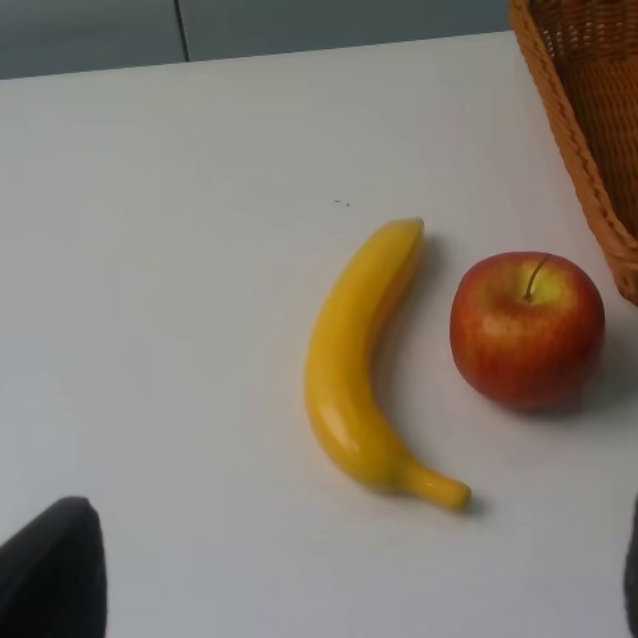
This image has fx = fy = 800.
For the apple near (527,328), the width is 7.6cm.
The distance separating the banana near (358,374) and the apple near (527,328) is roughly 9.1cm.
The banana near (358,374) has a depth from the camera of 42.4cm.
